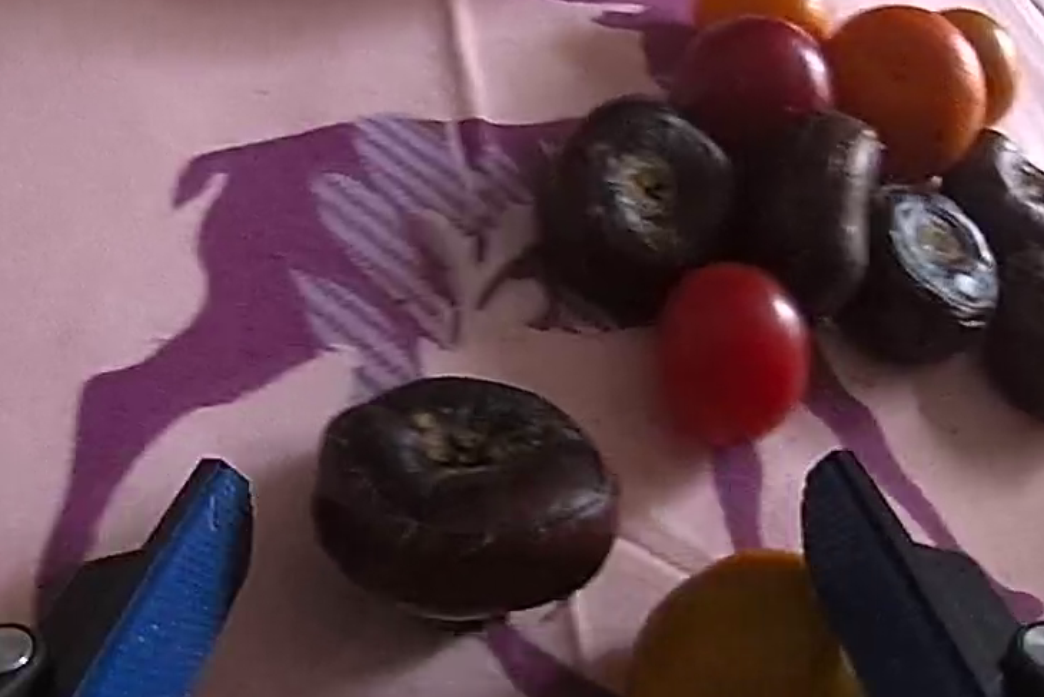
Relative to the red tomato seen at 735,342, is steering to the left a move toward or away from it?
away from
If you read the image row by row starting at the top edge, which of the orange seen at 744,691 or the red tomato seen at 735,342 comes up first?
the red tomato
